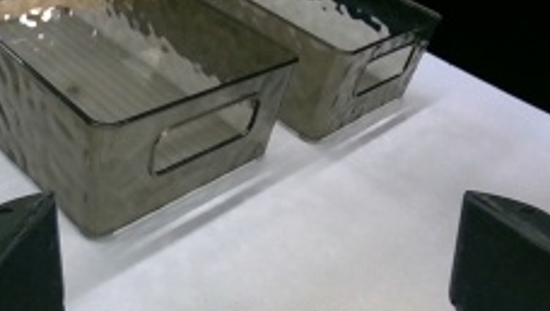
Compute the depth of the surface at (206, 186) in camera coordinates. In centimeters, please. Around 32.6 cm.
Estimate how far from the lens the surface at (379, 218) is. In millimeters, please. Somewhere near 348 mm.
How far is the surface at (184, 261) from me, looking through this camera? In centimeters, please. About 27.4 cm.
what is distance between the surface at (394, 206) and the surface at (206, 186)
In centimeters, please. About 13.0 cm apart.
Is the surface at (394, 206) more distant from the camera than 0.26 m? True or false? True
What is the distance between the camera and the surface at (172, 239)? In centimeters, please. Maybe 28.3 cm.
